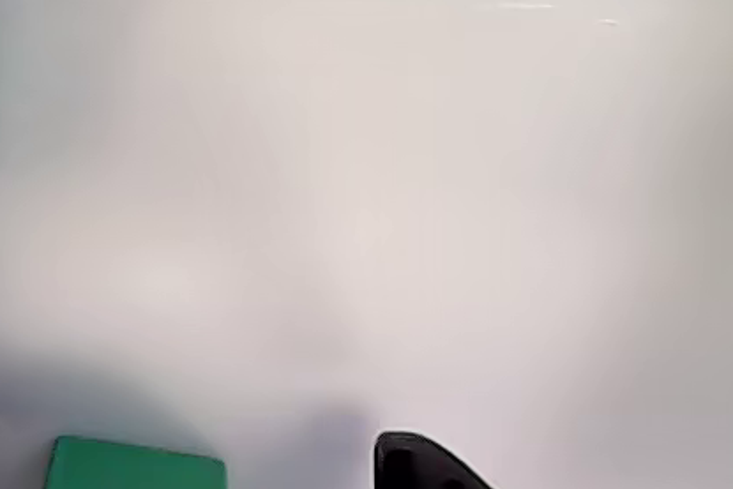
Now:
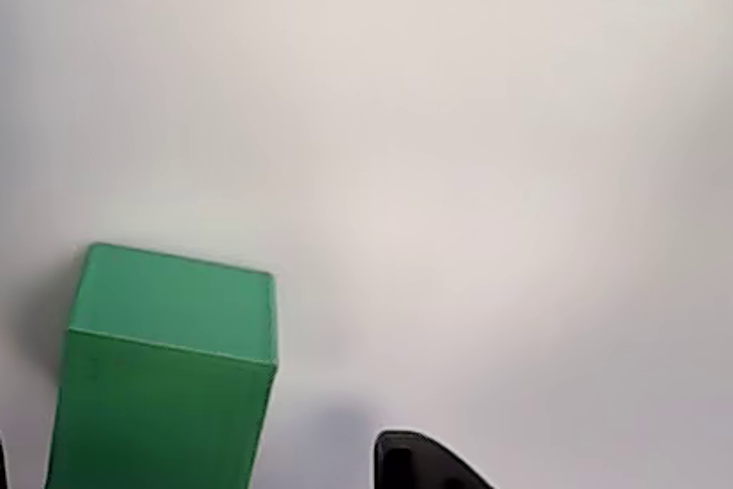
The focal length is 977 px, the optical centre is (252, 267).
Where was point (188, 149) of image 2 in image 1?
[147, 357]
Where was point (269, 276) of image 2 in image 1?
[222, 464]
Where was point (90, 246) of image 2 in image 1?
[57, 440]
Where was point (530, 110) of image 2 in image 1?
[466, 320]
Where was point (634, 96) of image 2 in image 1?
[568, 301]
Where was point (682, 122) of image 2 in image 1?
[614, 320]
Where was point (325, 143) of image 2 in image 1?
[274, 354]
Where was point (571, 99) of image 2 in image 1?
[505, 309]
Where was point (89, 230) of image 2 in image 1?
[60, 423]
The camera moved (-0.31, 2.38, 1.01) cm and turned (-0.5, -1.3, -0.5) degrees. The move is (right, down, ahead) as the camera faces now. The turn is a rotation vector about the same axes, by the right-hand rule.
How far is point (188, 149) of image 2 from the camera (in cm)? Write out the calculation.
Same point in image 1: (147, 357)
Lens distortion: small
With the camera's turn undone = (147, 357) rotated by (0.5, 1.3, 0.5) degrees = (169, 347)
Shift in y = 347 − 149 = 198 px
Pixels from centre = 347 − 267 = 80 px
Depth = (focal length × move down − pixels from centre × move ahead) ÷ shift = (977 × 2.38 − 80 × 1.01) ÷ 198 = (2325.26 − 80.8) ÷ 198 = 2244.46 ÷ 198 = 11.3 cm
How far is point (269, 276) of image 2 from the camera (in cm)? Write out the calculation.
Same point in image 1: (222, 464)
Lens distortion: small
With the camera's turn undone = (222, 464) rotated by (0.5, 1.3, 0.5) degrees = (243, 455)
Shift in y = 455 − 276 = 179 px
Pixels from centre = 455 − 267 = 188 px
Depth = (focal length × move down − pixels from centre × move ahead) ÷ shift = (977 × 2.38 − 188 × 1.01) ÷ 179 = (2325.26 − 189.88) ÷ 179 = 2135.38 ÷ 179 = 11.9 cm
